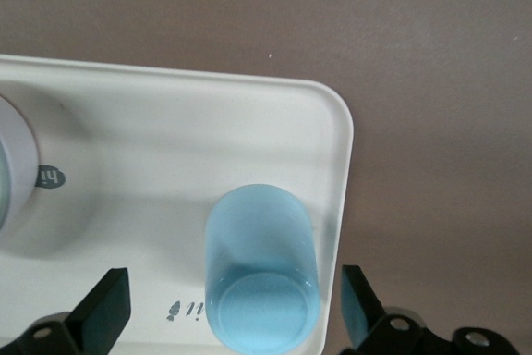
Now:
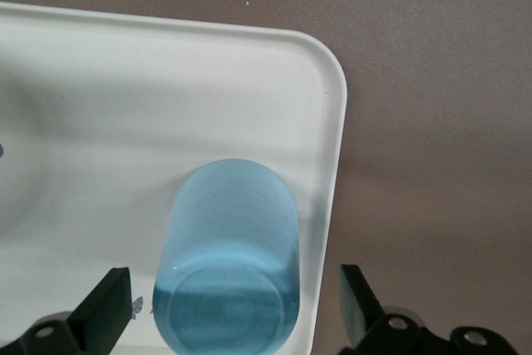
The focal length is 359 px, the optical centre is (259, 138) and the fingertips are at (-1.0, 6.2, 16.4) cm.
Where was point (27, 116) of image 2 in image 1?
[86, 150]
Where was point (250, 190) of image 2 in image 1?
[276, 212]
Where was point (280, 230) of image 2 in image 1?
[301, 245]
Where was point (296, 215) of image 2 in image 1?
[311, 231]
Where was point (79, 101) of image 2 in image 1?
[129, 137]
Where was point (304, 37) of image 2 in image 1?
[317, 85]
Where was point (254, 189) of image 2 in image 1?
[279, 211]
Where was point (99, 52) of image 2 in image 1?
[147, 98]
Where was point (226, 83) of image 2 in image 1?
[252, 122]
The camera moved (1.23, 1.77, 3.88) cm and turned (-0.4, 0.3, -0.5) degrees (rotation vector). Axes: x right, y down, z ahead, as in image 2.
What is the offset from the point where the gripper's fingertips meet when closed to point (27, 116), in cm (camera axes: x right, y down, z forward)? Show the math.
Match in image 1: (86, 150)
Lens distortion: small
Without the rotation = (86, 150) rotated by (0.4, -0.3, 0.5) degrees = (84, 146)
Shift in x = 84 - 27 = 57 px
Pixels from centre = 84 - 259 = -175 px
Depth = (focal length * move right - pixels from centre * move ahead) / shift = (359 * 1.23 - (-175) * 3.88) / 57 = (441.57 - (-679)) / 57 = 1120.57 / 57 = 19.7 cm
Right of the camera = (x - centre x) * depth / focal length = (27 - 259) * 19.7 / 359 = -12.7 cm
Down from the camera = (y - centre y) * depth / focal length = (116 - 138) * 19.7 / 359 = -1.2 cm
Offset = (right, down, depth) - fingertips = (-12.7, -1.2, 19.7) - (-1.0, 6.2, 16.4) = (-11.7, -7.4, 3.3) cm
Between the fingers? no
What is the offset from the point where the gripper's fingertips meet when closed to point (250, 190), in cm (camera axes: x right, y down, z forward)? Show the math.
Match in image 1: (276, 212)
Lens distortion: small
Without the rotation = (276, 212) rotated by (0.4, -0.3, 0.5) degrees = (273, 210)
Shift in x = 273 - 250 = 23 px
Pixels from centre = 273 - 259 = 14 px
Depth = (focal length * move right - pixels from centre * move ahead) / shift = (359 * 1.23 - 14 * 3.88) / 23 = (441.57 - 54.32) / 23 = 387.25 / 23 = 16.8 cm
Right of the camera = (x - centre x) * depth / focal length = (250 - 259) * 16.8 / 359 = -0.4 cm
Down from the camera = (y - centre y) * depth / focal length = (190 - 138) * 16.8 / 359 = 2.4 cm
Offset = (right, down, depth) - fingertips = (-0.4, 2.4, 16.8) - (-1.0, 6.2, 16.4) = (0.6, -3.8, 0.4) cm
Between the fingers? no
